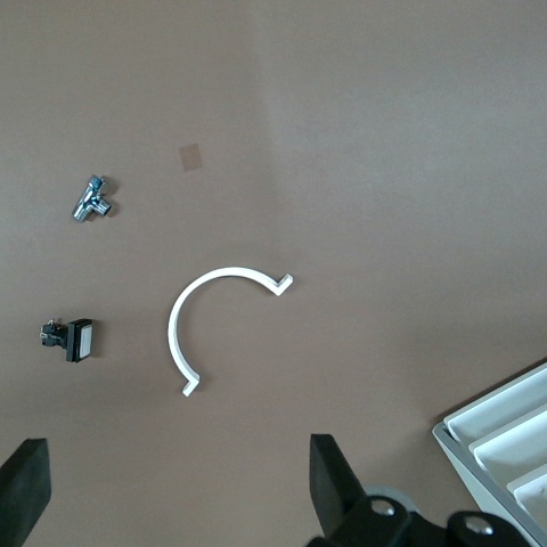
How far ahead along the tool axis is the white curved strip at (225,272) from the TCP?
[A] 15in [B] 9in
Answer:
[A] 15in
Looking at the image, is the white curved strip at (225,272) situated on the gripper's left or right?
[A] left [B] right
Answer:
[B] right
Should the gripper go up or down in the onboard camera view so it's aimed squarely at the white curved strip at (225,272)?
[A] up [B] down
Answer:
[A] up
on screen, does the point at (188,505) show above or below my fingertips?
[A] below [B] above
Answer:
[A] below
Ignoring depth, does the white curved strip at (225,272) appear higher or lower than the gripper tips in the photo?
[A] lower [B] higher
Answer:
[B] higher
